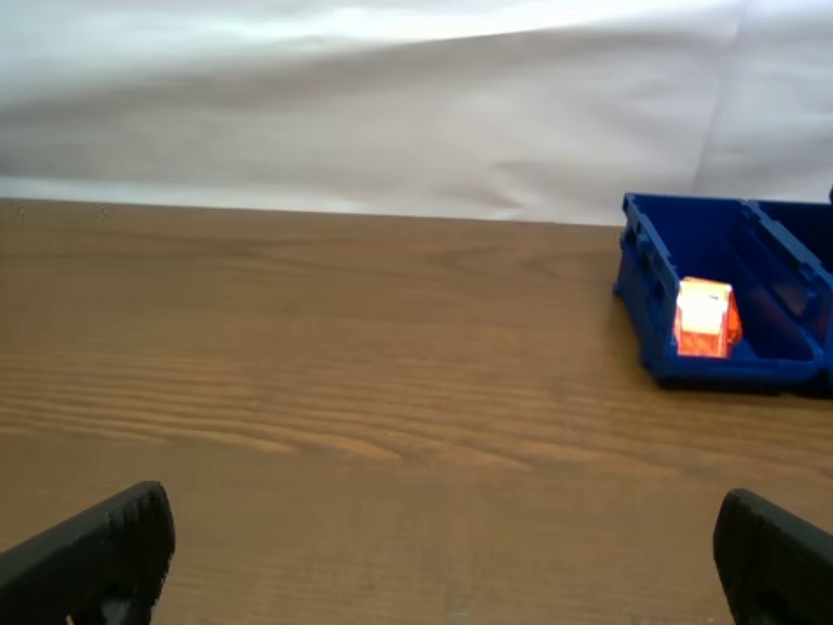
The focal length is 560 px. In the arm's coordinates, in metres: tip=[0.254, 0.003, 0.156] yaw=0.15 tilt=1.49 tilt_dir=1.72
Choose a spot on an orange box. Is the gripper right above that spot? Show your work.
Orange box: at (705, 320)
Where the gripper would land: below the picture
Error right in the picture ≈ 0.167 m
Error up in the picture ≈ 0.264 m
Picture right, in the arm's axes = (cos(yaw), sin(yaw)) = (cos(0.15), sin(0.15)) = (0.989, 0.149)
Picture up, in the arm's axes = (-sin(yaw), cos(yaw)) = (-0.149, 0.989)
Move = error right × picture right + error up × picture up = 0.167 × (0.989, 0.149) + 0.264 × (-0.149, 0.989) = (0.126, 0.286) m
Target = tip + move = (0.254, 0.003) + (0.126, 0.286) = (0.380, 0.289) m
Length of the move = √(0.126² + 0.286²) = 0.313 m
Lined up (within 0.02 m)? 0.313 ≥ 0.02, so no
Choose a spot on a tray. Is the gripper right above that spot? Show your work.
Tray: at (651, 297)
Where the gripper would land: below the picture
Error right in the picture ≈ 0.135 m
Error up in the picture ≈ 0.282 m
Picture right, in the arm's axes = (cos(yaw), sin(yaw)) = (cos(0.15), sin(0.15)) = (0.989, 0.149)
Picture up, in the arm's axes = (-sin(yaw), cos(yaw)) = (-0.149, 0.989)
Move = error right × picture right + error up × picture up = 0.135 × (0.989, 0.149) + 0.282 × (-0.149, 0.989) = (0.091, 0.299) m
Target = tip + move = (0.254, 0.003) + (0.091, 0.299) = (0.345, 0.302) m
Length of the move = √(0.091² + 0.299²) = 0.313 m
Lined up (within 0.02 m)? 0.313 ≥ 0.02, so no
